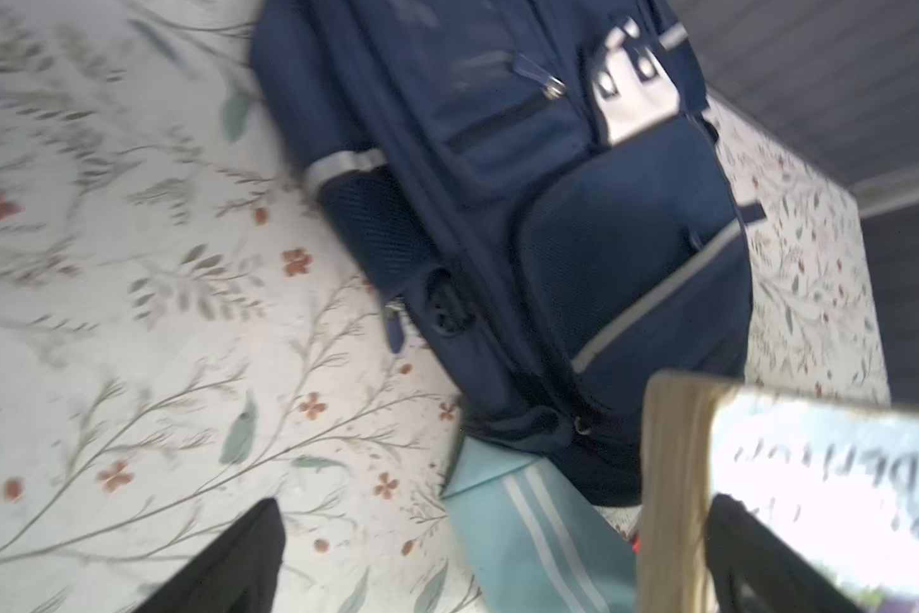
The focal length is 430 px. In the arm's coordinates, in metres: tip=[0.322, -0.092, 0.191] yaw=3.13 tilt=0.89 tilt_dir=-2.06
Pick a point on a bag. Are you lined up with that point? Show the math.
Bag: pixel (475, 64)
Spot straight below the gripper: (330, 458)
Offset right in the image ≈ 0.058 m
Offset up in the image ≈ 0.231 m
Image right, in the arm's axes = (cos(yaw), sin(yaw)) = (cos(3.13), sin(3.13)) = (-1.000, 0.012)
Image up, in the arm's axes = (-sin(yaw), cos(yaw)) = (-0.012, -1.000)
Move = offset right × image right + offset up × image up = 0.058 × (-1.000, 0.012) + 0.231 × (-0.012, -1.000) = (-0.061, -0.230) m
New position = tip + move = (0.322, -0.092) + (-0.061, -0.230) = (0.261, -0.322) m
Distance to move = √((-0.061)² + (-0.230)²) = 0.238 m
Lined up (within 0.02 m)? 0.238 ≥ 0.02, so no
